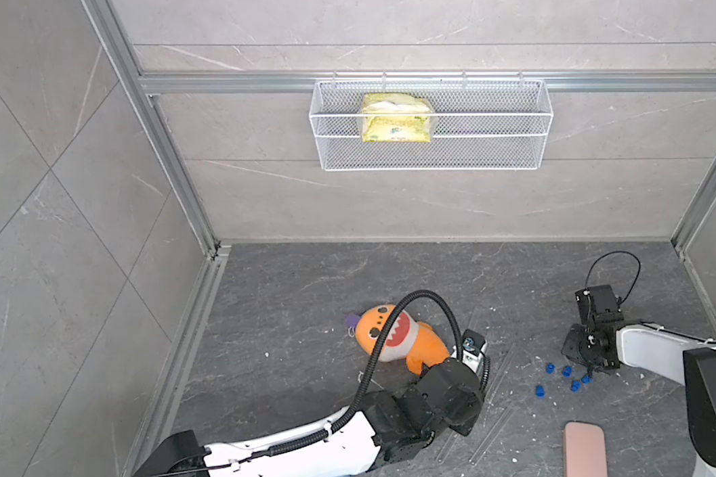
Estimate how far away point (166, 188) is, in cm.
108.7
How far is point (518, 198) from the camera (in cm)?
117.2
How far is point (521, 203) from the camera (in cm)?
118.5
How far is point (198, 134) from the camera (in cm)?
104.0
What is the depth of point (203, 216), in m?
1.19
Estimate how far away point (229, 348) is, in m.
1.04
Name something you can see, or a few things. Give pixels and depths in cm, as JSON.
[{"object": "white wire basket", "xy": [404, 124], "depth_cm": 87.5}, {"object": "yellow packet in basket", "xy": [408, 123], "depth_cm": 88.0}]
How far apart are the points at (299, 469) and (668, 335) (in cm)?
49.7
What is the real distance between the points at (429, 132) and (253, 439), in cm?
61.1
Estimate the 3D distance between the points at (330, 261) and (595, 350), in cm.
67.0
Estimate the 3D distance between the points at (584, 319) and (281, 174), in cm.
72.1
